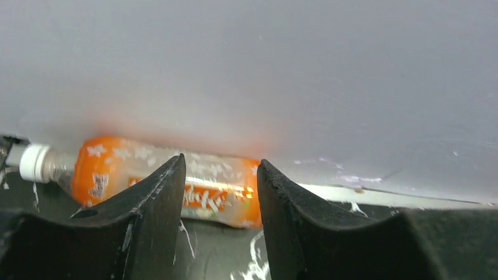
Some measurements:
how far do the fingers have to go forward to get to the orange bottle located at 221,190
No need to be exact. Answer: 0.03 meters.
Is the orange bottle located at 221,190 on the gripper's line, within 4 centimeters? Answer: No.
